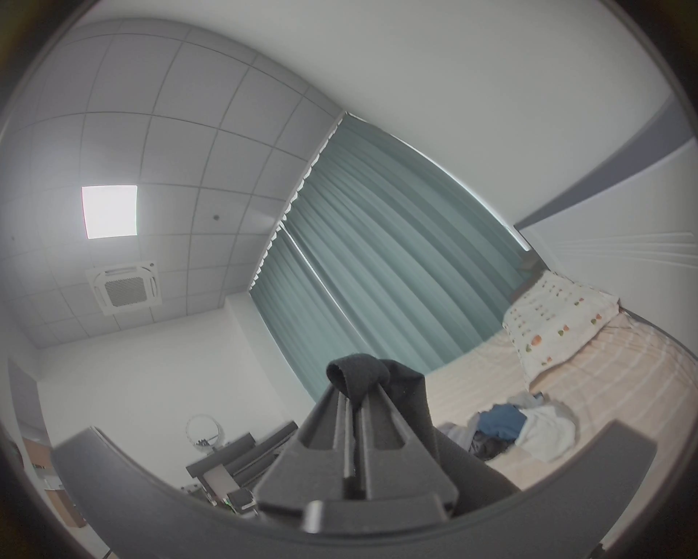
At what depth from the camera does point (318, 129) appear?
1752 millimetres

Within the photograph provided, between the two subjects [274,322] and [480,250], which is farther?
[274,322]

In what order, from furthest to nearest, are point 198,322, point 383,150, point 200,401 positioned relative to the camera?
point 198,322 > point 200,401 > point 383,150

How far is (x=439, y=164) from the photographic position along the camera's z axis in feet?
4.19

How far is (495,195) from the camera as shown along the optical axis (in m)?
0.83

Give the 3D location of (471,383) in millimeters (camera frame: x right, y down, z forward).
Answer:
(622, 522, 771)

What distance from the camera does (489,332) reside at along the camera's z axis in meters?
1.29

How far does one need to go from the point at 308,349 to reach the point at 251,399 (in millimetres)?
1248

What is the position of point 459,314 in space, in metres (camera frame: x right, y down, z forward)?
(0.929, 0.293, 1.425)

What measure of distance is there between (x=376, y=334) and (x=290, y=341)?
1.54 meters

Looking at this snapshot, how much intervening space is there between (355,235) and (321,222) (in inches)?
19.38

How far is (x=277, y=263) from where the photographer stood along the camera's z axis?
271.6 cm

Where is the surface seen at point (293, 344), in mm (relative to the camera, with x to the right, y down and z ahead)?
(-858, 1007, 2777)

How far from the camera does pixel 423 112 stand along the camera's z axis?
24.84 inches

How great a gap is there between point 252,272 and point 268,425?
8.169ft

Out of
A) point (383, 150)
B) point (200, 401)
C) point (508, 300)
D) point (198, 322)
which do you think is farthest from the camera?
point (198, 322)

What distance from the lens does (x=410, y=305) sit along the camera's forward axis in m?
1.66

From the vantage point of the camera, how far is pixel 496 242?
1.20m

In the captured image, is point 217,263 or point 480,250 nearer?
point 480,250

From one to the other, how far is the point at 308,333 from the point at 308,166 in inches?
86.08

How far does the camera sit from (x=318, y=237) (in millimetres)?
2188

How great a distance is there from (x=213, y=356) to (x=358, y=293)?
2.57 metres

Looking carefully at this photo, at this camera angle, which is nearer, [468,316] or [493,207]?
[493,207]
